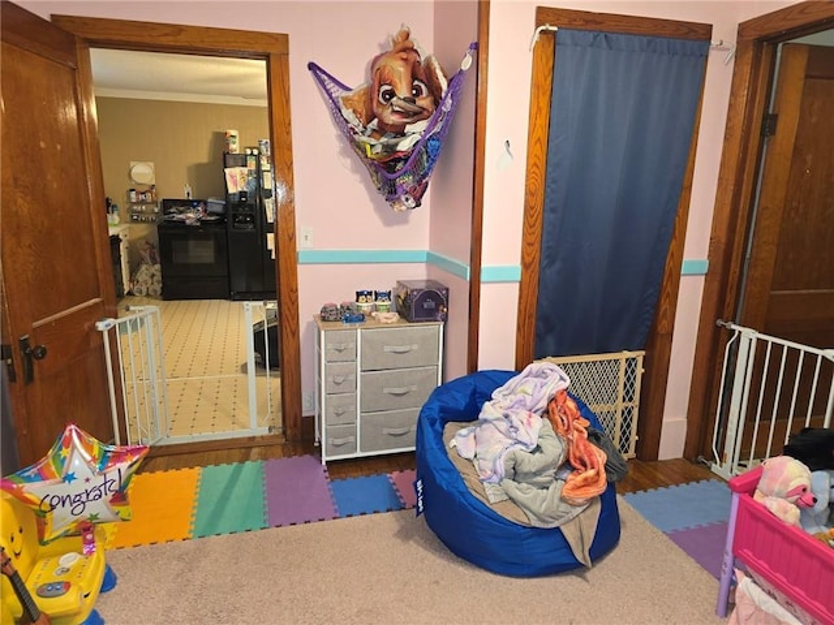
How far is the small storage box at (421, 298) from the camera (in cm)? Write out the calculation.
Opposite edges: (393, 300), (448, 300)
Actual span ~ 27.5 cm
Apparent span = 448 - 393 = 55 px
Focal length ~ 560 px
Distance = focal length * actual span / apparent span = 560 * 27.5 / 55 = 280.0 cm
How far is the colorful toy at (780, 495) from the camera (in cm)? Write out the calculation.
Opposite edges: (786, 456), (786, 523)
Actual span ~ 21.0 cm
Apparent span = 523 - 456 = 67 px
Distance = focal length * actual span / apparent span = 560 * 21.0 / 67 = 175.5 cm
